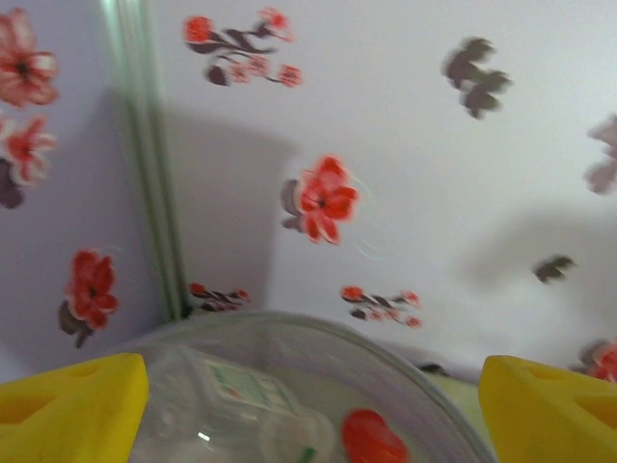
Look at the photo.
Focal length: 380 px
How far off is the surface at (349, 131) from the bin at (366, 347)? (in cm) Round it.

about 22 centimetres

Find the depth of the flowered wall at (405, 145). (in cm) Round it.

about 37 centimetres

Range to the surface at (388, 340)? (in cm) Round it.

about 55 centimetres

